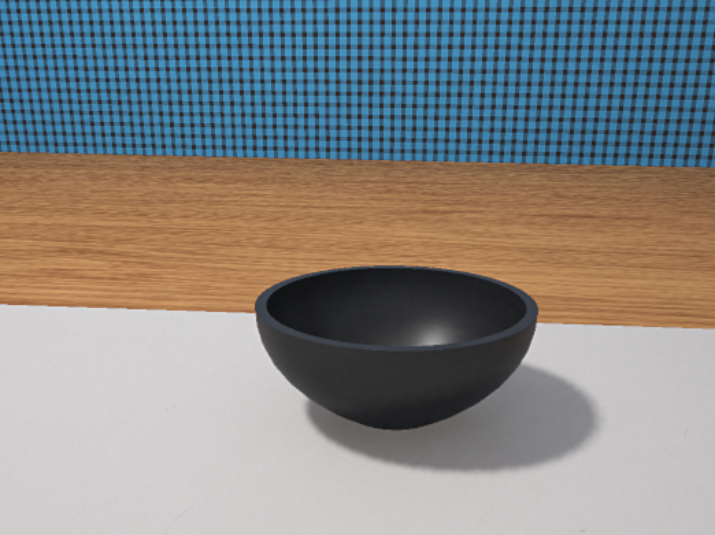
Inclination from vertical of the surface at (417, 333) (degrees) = 41
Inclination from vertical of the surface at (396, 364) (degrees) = 5
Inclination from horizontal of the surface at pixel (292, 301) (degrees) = 79
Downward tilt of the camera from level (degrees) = 15
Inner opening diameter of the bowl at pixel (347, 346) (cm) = 8.4
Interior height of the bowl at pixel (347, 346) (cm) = 3.5
